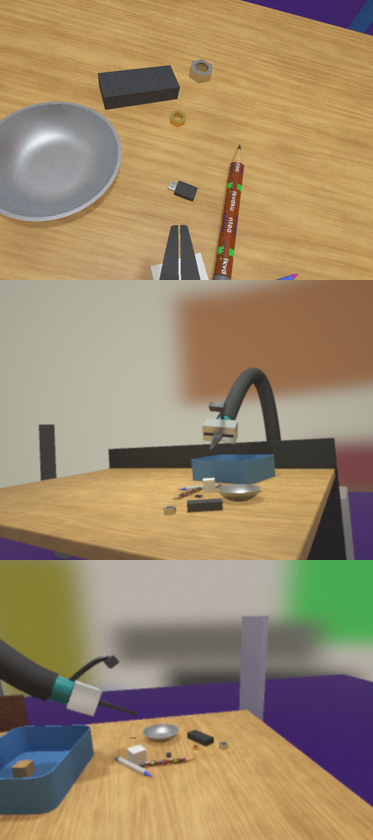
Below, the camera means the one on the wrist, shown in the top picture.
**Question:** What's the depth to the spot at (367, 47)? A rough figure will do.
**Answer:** Approx. 47 centimetres.

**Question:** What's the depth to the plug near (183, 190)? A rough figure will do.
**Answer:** Approx. 27 centimetres.

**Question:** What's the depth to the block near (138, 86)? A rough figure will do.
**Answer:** Approx. 31 centimetres.

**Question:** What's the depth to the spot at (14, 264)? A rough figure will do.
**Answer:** Approx. 22 centimetres.

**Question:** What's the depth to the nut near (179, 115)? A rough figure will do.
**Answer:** Approx. 32 centimetres.

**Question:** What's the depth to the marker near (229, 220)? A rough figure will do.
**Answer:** Approx. 25 centimetres.

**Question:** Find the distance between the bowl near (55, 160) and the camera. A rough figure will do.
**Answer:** Approx. 27 centimetres.

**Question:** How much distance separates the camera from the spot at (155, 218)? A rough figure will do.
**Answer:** Approx. 26 centimetres.

